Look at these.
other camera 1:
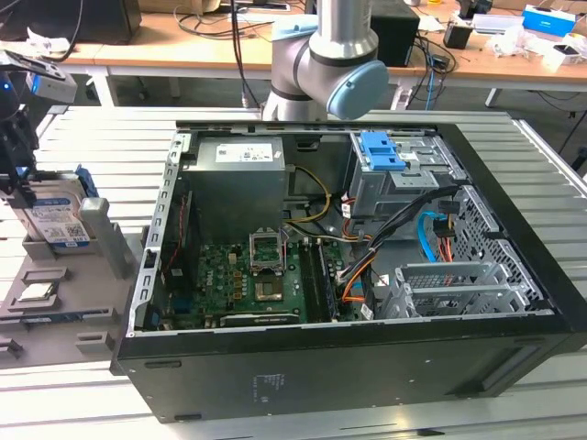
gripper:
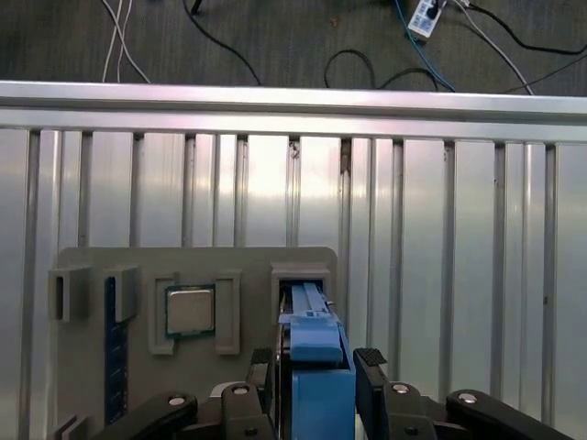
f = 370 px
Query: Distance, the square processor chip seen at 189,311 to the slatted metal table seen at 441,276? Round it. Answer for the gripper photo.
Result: Close to 19 centimeters.
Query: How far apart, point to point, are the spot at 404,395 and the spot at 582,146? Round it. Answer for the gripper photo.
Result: Roughly 29 centimeters.
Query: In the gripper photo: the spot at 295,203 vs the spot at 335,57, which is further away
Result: The spot at 335,57 sits farther back.
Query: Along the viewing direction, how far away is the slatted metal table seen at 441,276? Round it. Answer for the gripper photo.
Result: 28 centimeters or so.
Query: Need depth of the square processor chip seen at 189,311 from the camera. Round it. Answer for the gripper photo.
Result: That's 26 centimeters.
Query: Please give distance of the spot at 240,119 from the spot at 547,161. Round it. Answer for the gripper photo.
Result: 24 centimeters or so.
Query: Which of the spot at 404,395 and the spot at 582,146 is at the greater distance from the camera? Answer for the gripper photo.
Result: The spot at 582,146 is the more distant one.
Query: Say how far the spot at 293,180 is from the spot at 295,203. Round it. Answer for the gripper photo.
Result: roughly 2 centimeters
